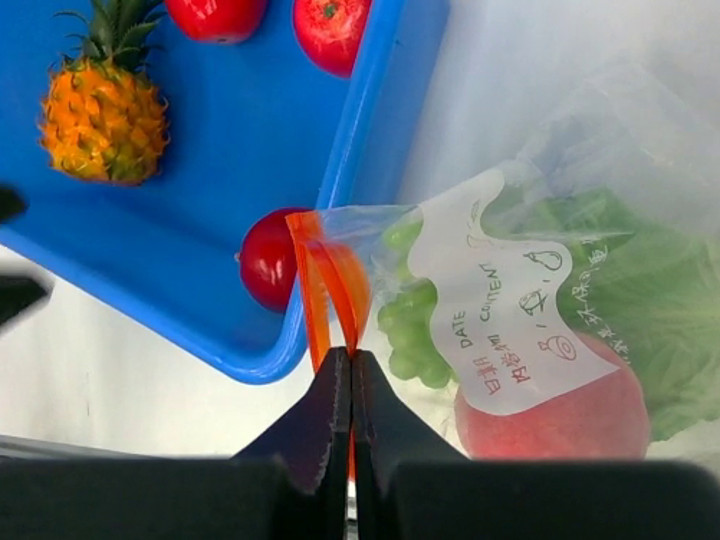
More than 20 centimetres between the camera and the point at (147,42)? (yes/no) yes
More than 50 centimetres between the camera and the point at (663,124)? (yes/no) no
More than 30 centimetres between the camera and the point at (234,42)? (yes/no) yes
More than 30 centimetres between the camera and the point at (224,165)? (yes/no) yes
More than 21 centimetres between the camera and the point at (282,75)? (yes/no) yes
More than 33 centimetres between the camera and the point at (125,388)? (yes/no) yes
